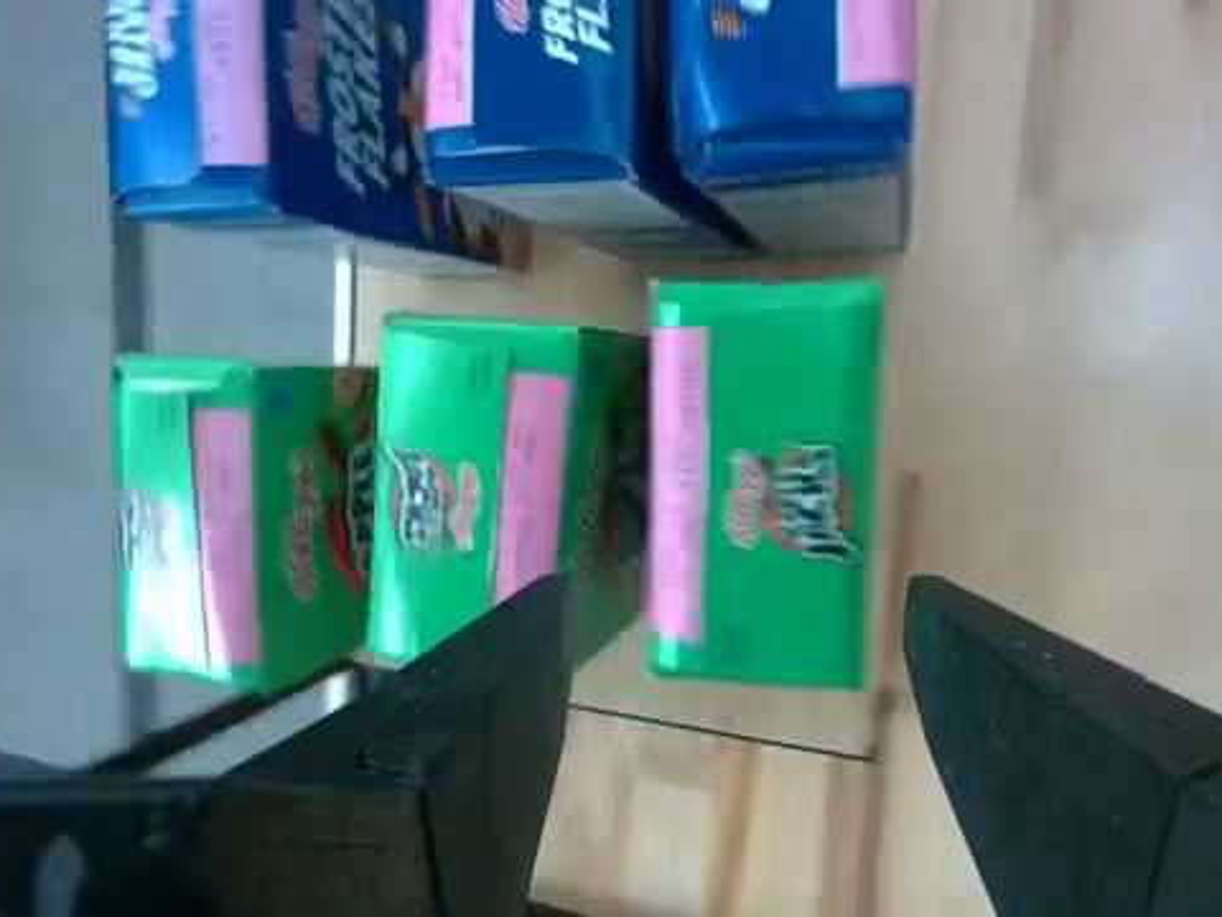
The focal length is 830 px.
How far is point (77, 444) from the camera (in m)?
1.497
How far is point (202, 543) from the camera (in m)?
0.175
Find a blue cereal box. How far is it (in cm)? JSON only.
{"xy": [548, 110], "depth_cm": 14.4}
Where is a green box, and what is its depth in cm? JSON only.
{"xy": [765, 347], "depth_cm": 13.8}
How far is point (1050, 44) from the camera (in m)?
0.269
